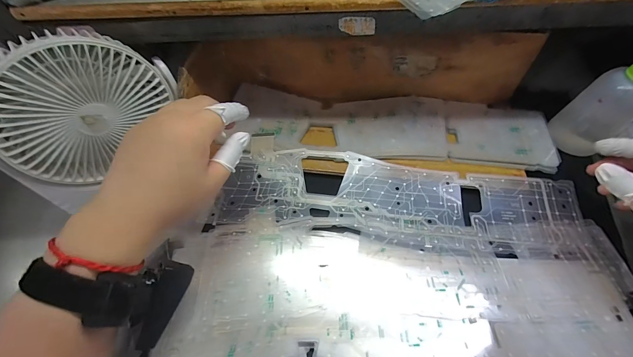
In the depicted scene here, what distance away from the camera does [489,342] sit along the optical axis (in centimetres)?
26.5

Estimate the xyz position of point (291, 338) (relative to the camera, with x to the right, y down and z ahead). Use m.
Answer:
(-0.024, 0.154, 0.280)

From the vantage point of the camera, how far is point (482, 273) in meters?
0.30

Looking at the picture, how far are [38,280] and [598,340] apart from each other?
45.7 cm

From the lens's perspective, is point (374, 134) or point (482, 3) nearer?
point (482, 3)

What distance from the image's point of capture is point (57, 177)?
32.3 cm

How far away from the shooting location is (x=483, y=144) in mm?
387

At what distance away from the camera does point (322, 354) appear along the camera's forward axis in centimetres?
27.0

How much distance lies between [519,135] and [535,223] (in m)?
0.12

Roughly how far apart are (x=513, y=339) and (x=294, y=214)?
247 millimetres

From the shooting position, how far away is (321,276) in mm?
309

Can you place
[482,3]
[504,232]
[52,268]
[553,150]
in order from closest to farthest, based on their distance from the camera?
1. [52,268]
2. [482,3]
3. [504,232]
4. [553,150]

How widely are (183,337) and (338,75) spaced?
15.07 inches

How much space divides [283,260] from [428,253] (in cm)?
16.0

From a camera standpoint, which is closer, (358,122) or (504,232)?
(504,232)

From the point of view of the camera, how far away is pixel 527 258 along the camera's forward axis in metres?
0.31

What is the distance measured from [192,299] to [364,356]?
180 mm

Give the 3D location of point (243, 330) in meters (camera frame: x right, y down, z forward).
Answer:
(-0.072, 0.149, 0.286)

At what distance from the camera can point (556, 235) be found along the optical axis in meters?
0.33

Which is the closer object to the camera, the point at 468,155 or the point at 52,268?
the point at 52,268

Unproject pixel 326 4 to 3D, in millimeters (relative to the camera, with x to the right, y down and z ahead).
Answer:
(10, -160, 268)

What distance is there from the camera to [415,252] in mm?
321

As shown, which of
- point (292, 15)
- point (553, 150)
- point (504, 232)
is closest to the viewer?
point (292, 15)
